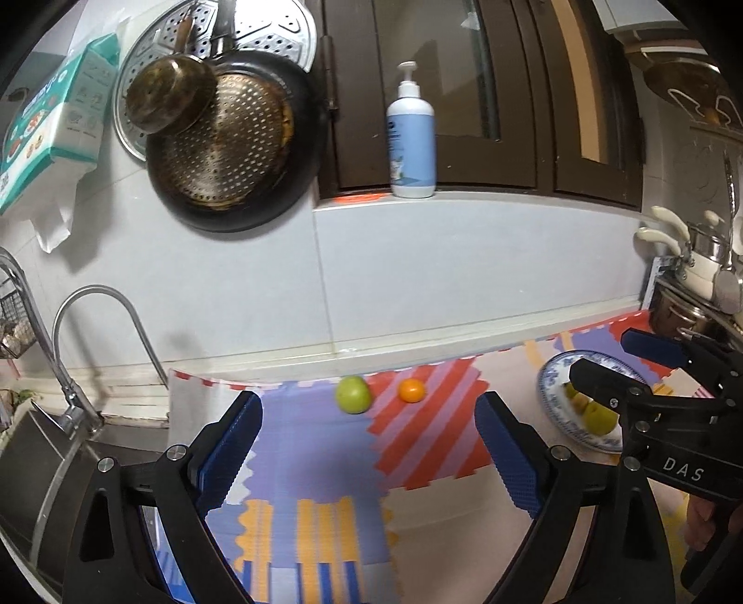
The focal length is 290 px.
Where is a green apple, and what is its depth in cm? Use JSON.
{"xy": [354, 394], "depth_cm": 33.4}
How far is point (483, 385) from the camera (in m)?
0.373
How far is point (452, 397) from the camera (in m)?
0.361
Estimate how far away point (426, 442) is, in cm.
30.2
